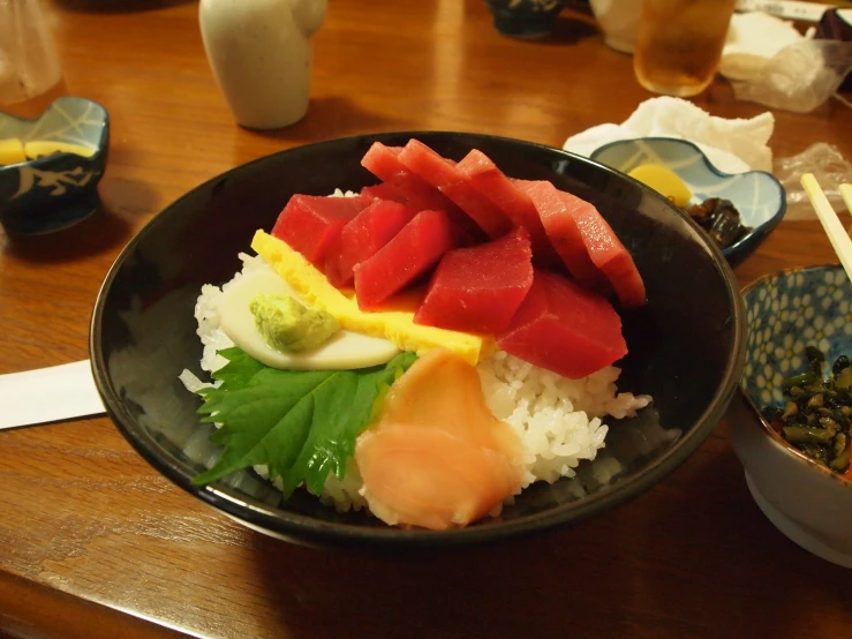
Tell me the actual length of the blue and white patterned bowl at pixel (707, 183). 3.4 inches
What depth does the camera see the crumpled white napkin at pixel (692, 128) at? 17.7 inches
Looking at the red tuna piece at pixel (564, 328), how wide is it? 1.4 inches
Can you measure the blue and white patterned bowl at pixel (707, 183) to the red tuna piece at pixel (564, 328)? 6.7 inches
